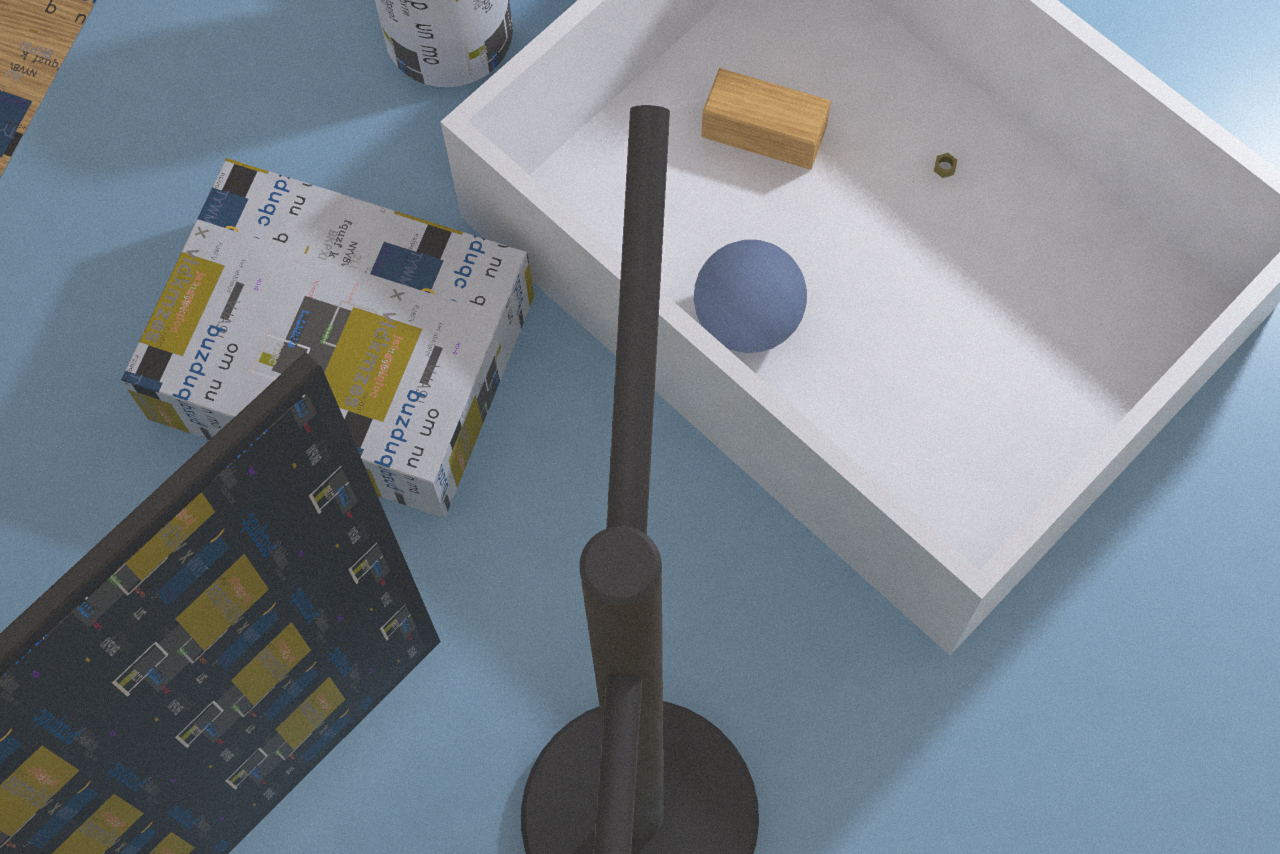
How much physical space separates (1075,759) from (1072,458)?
0.582 ft

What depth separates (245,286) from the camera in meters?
1.133

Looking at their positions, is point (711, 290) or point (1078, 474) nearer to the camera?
point (1078, 474)

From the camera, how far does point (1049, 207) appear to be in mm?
1213

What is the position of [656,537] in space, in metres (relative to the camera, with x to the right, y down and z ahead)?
(0.010, 0.064, 1.145)

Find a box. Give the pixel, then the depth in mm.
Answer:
[346,303], 1129 mm

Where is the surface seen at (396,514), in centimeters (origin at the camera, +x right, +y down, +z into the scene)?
(-14.3, 5.1, 115.2)

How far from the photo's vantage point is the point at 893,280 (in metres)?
1.197

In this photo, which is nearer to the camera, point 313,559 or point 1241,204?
point 313,559

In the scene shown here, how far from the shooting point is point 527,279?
1.164 meters

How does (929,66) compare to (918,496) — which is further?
(929,66)

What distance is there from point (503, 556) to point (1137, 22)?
534mm

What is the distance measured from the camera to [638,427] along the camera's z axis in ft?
2.154

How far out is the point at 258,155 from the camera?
1.236m

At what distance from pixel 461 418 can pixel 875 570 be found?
0.248 metres

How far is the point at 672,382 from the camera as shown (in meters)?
1.137

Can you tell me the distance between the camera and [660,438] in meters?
1.166

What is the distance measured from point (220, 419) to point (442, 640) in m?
0.178

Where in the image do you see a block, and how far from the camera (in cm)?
(765,118), 119.8 cm
